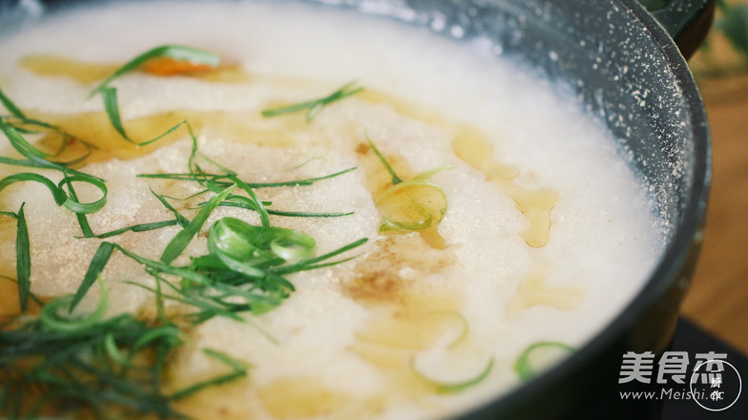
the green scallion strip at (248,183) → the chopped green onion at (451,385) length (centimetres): 9
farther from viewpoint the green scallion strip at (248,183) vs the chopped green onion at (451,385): green scallion strip
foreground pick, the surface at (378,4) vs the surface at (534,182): surface at (534,182)
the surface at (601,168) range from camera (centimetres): 31
